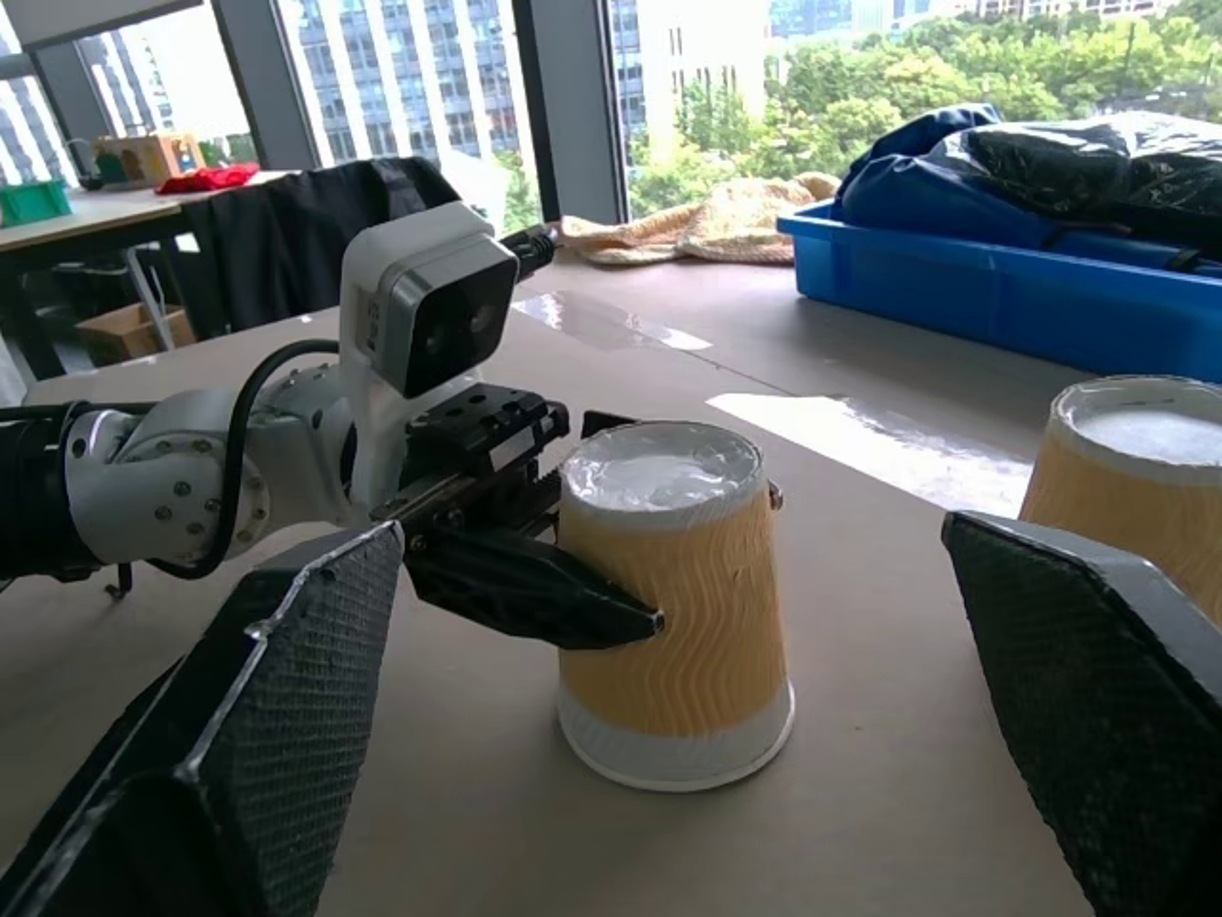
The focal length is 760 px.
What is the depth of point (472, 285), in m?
0.214
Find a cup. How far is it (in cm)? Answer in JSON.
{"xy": [674, 602], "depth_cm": 19.0}
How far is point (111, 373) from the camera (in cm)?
62.8
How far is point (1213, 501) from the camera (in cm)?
17.9
